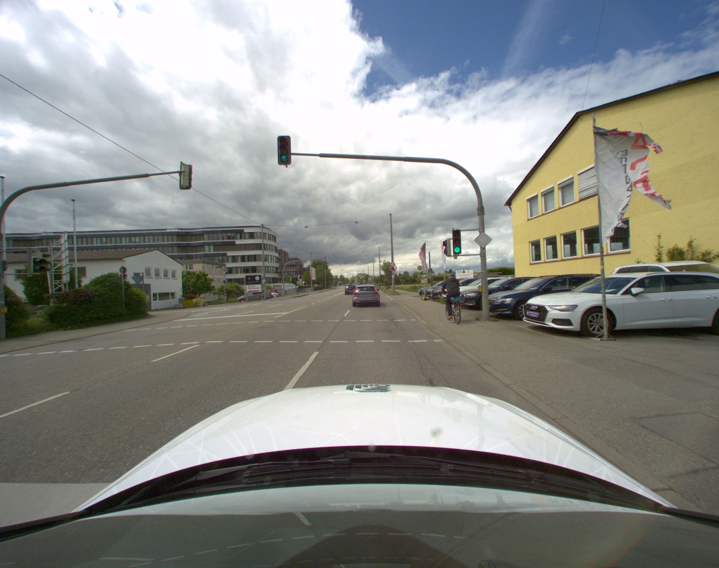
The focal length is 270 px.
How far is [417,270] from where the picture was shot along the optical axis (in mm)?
19375

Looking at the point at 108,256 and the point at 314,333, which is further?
the point at 108,256

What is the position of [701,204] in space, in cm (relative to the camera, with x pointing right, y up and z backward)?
(1314, 299, -1049)

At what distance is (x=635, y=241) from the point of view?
12985 millimetres

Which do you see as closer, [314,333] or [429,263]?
[314,333]

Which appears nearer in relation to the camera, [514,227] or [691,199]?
[691,199]

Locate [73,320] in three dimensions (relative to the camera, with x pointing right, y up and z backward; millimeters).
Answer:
(-13334, -1716, -12323)

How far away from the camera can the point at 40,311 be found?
11.5 m

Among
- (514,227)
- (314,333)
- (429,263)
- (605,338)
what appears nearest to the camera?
(605,338)

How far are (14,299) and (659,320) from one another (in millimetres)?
20600

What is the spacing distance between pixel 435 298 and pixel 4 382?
17139mm

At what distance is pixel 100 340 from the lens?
9.44 m

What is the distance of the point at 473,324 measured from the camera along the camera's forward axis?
8.78 metres

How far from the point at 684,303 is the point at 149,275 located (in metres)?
47.9

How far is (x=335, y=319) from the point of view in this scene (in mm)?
11927

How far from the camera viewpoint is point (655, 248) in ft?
39.7

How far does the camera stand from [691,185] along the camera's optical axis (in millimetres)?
10799

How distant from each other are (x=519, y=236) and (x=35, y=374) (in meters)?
25.8

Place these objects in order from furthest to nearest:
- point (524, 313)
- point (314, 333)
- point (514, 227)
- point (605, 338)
point (514, 227)
point (314, 333)
point (524, 313)
point (605, 338)

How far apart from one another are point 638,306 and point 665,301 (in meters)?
0.61

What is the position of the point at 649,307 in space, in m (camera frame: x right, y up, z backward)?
(6.46, -0.57, -6.10)

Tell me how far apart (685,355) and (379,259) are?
65.9 metres

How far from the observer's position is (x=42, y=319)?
39.4 feet
